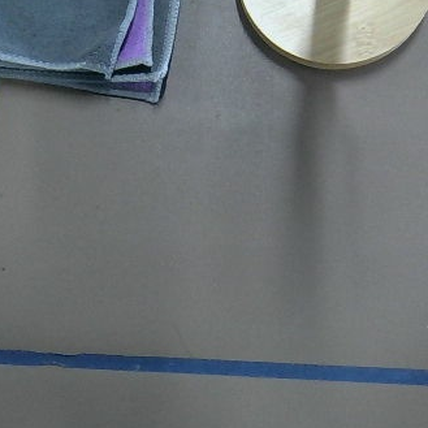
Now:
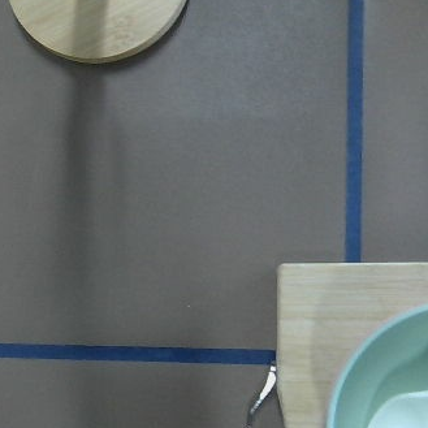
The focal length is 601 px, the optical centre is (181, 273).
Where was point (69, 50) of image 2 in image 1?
[307, 54]
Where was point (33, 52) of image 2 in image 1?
[257, 54]
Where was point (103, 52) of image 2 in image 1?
[344, 58]
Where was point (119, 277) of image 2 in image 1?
[352, 293]
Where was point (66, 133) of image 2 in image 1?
[296, 140]
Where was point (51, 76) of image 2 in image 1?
[279, 80]
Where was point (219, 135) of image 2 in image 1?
out of view
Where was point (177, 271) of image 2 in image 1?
[415, 288]
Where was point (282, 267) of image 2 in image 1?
out of view
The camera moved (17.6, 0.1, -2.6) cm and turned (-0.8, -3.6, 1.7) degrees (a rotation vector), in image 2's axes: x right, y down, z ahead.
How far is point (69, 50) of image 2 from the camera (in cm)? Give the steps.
Same point in image 1: (307, 54)
Lens distortion: small
Corrected for the turn = (307, 54) rotated by (0.8, 3.6, -1.7) degrees = (341, 37)
Parallax in x = 341 − 69 = 272 px
Pixels from centre = 341 − 181 = 160 px
Depth = (focal length × move right − pixels from centre × move ahead) / parallax = (601 × 17.6 − 160 × (-2.6)) / 272 = (10577.6 − (-416)) / 272 = 10993.6 / 272 = 40.4 cm
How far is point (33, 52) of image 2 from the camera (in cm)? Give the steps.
Same point in image 1: (257, 54)
Lens distortion: small
Corrected for the turn = (257, 54) rotated by (0.8, 3.6, -1.7) degrees = (289, 40)
Parallax in x = 289 − 33 = 256 px
Pixels from centre = 289 − 181 = 108 px
Depth = (focal length × move right − pixels from centre × move ahead) / parallax = (601 × 17.6 − 108 × (-2.6)) / 256 = (10577.6 − (-280.8)) / 256 = 10858.4 / 256 = 42.4 cm
